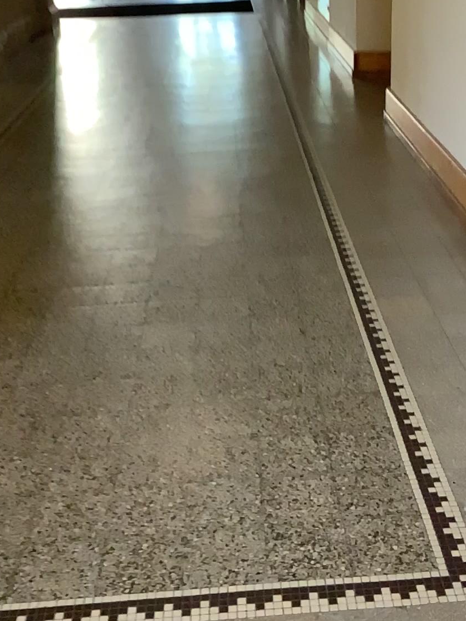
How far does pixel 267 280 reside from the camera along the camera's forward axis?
3751mm

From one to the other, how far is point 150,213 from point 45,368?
160 cm

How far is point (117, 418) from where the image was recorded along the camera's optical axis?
2843 millimetres

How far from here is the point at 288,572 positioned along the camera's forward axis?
217 cm

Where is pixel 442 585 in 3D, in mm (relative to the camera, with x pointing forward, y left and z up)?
(2083, -481, -626)

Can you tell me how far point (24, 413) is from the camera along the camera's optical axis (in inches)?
114

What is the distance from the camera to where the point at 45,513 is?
2.43m

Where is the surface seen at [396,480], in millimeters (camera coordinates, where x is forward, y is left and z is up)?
(2444, -444, -459)

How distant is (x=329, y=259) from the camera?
390cm

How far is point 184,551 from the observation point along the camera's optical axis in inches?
89.0

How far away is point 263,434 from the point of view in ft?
8.88

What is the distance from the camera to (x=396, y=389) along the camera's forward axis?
288 centimetres

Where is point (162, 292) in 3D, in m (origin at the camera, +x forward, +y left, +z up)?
(3.70, 0.29, 0.07)
